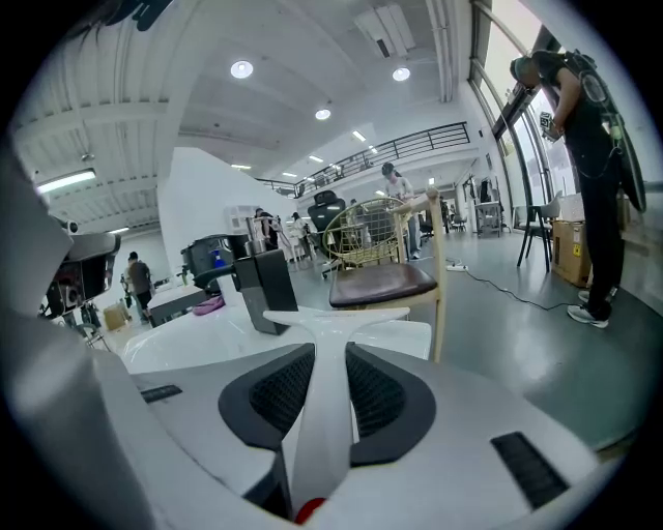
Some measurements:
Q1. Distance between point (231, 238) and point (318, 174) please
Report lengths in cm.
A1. ~756.9 centimetres

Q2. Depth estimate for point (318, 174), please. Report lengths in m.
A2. 6.633 metres or so.

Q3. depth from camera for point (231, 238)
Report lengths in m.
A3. Close to 0.253 metres.

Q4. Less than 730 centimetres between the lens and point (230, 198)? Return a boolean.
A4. true

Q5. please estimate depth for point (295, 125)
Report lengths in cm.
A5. Depth: 495.7 centimetres.

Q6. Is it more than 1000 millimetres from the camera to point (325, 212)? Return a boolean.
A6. true

